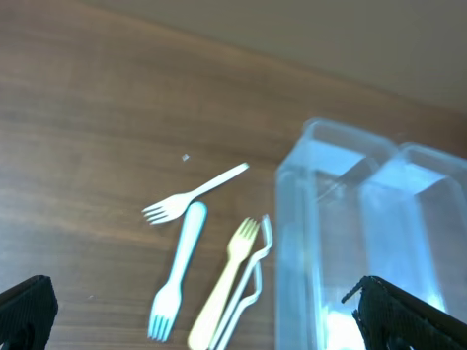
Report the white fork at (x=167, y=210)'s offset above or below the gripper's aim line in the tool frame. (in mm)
down: 131mm
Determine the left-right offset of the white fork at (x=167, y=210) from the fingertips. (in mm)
left: 49mm
